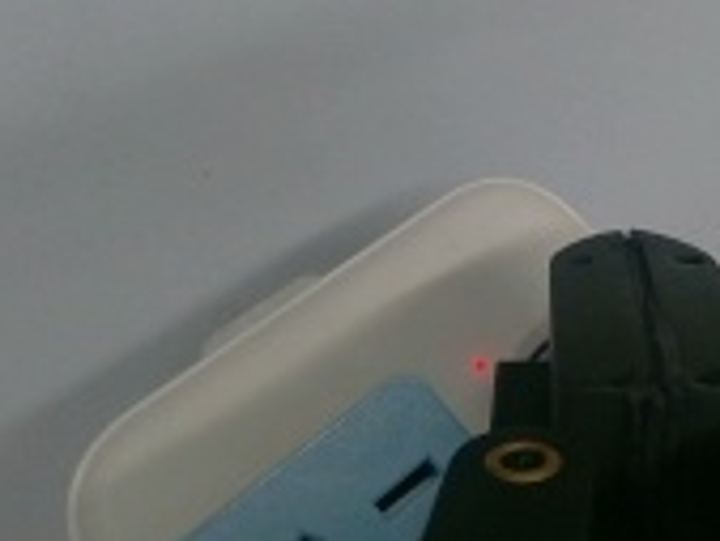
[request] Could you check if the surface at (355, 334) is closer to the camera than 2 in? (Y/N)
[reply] N
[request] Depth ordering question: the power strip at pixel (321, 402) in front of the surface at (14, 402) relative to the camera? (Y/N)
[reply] Y
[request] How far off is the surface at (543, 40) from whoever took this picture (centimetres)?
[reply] Roughly 16.8 cm from the viewpoint.
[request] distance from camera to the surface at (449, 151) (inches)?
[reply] 6.2 in or so.
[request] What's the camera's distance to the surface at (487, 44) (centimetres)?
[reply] Roughly 16.6 cm from the viewpoint.
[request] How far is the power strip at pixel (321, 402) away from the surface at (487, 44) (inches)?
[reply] 3.4 in or so.
